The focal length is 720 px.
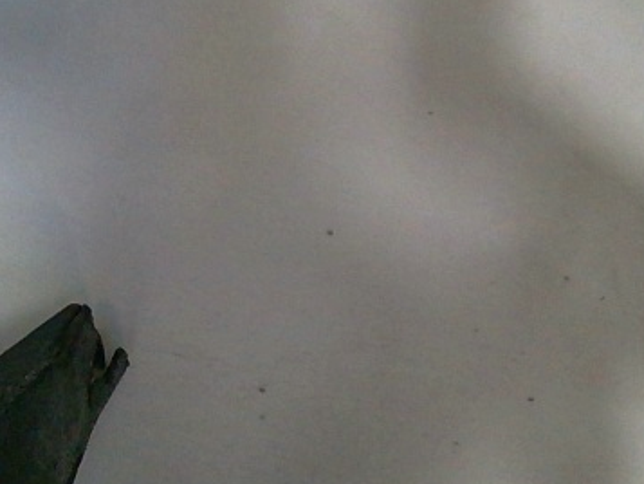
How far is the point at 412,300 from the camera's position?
0.427 ft

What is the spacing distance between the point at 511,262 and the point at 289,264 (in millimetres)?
49

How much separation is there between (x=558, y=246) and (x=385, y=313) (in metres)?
0.05

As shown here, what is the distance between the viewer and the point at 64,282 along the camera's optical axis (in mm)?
102

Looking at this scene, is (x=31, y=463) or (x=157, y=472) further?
(x=157, y=472)

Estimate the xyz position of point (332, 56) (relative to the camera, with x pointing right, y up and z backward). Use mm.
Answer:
(2, 34, -131)

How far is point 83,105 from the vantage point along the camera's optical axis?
10.7cm

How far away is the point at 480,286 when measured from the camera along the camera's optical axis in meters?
0.14

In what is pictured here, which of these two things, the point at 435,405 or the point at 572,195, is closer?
the point at 435,405

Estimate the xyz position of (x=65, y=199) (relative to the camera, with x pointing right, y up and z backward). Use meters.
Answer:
(-0.037, 0.006, -0.104)

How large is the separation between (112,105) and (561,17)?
0.358ft

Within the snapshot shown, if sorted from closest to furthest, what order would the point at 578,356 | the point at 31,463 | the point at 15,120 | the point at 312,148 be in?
the point at 31,463 < the point at 15,120 < the point at 312,148 < the point at 578,356

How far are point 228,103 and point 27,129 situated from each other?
0.03 m

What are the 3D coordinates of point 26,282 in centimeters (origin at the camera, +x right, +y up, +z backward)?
(-4.1, -0.6, -10.0)

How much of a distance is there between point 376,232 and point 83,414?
5.9 centimetres

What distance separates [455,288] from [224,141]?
0.168 feet

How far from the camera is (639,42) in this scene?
179 mm

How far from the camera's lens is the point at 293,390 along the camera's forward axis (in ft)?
0.38

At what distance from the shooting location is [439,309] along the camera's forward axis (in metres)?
0.13

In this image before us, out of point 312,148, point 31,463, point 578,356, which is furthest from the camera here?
point 578,356

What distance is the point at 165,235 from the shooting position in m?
0.11

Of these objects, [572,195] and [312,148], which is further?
[572,195]

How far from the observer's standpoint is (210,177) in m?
0.12
